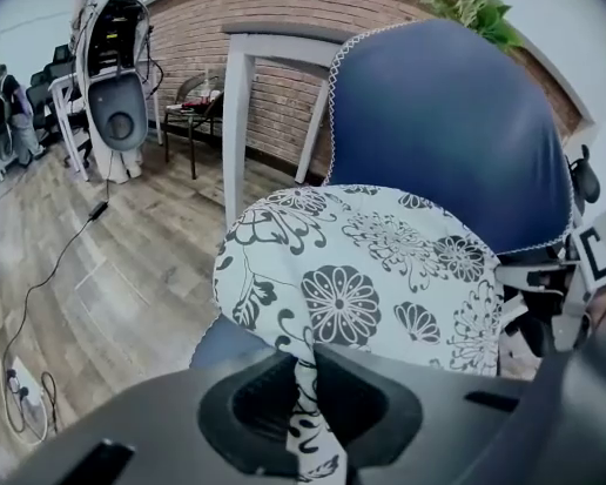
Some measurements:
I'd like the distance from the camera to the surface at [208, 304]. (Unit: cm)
It's roughly 56.4 centimeters from the lens.
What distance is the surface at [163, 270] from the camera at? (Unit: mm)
Looks like 594 millimeters.
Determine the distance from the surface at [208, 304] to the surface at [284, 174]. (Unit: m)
Looks like 1.077 meters.
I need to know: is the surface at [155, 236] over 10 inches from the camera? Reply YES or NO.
YES.
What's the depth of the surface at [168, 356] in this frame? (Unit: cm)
Depth: 41.3 centimeters.
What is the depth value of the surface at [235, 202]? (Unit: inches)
Roughly 23.9 inches from the viewpoint.
